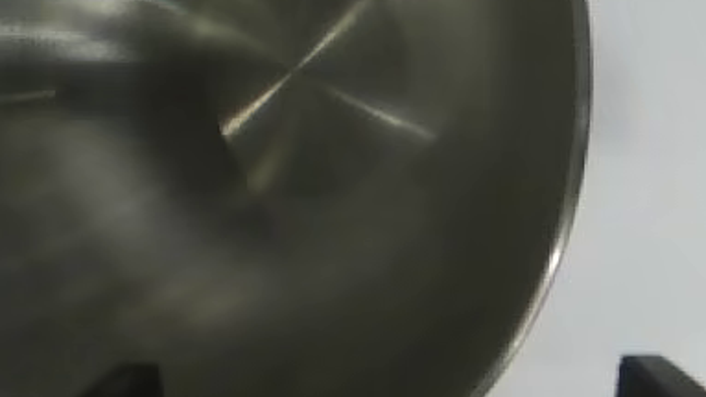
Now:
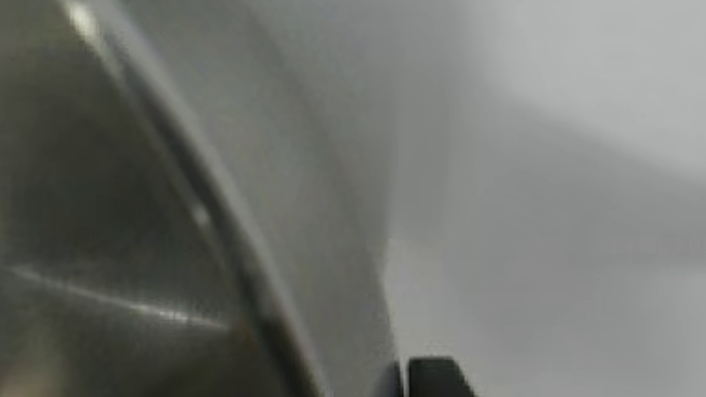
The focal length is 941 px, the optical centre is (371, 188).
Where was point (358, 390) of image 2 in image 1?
on the gripper
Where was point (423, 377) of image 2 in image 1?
on the gripper
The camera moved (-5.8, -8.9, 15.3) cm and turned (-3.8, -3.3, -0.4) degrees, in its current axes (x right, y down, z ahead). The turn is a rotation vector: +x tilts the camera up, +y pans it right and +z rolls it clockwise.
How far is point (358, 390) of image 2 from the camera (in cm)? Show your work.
In image 1: it moves with the camera, so can't triangulate
Depth by eye ≈ 10.8 cm
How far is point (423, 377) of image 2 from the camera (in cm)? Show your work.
In image 1: it moves with the camera, so can't triangulate
Depth by eye ≈ 11.0 cm
